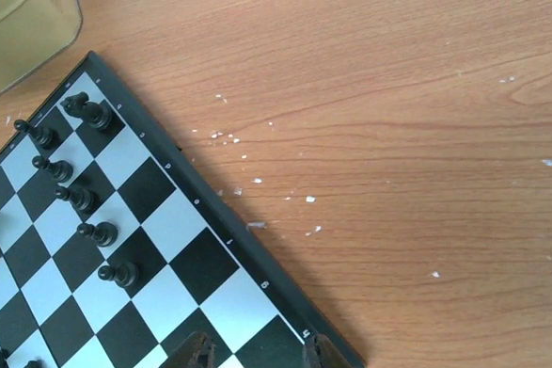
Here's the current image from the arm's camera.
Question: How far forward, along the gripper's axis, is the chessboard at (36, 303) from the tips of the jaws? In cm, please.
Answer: roughly 11.4 centimetres

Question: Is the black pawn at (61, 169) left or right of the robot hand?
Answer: left

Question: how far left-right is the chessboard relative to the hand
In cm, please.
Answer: left: 14.6 centimetres

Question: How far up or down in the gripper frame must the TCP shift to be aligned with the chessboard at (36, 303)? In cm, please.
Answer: down: 8.2 centimetres

